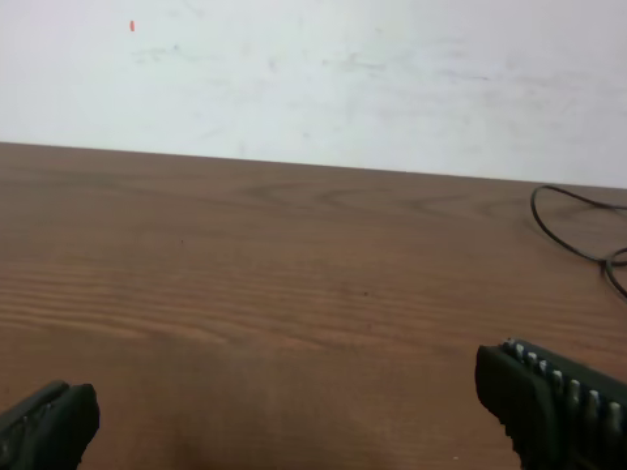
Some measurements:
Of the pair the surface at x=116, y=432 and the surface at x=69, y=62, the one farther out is the surface at x=69, y=62.
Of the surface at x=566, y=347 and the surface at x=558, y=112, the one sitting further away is the surface at x=558, y=112.
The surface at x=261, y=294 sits 37 cm from the camera.
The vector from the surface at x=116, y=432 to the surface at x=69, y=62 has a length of 50 cm.
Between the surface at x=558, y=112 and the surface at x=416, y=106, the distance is 20 cm.
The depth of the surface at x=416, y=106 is 59 cm.
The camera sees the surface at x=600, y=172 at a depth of 66 cm.
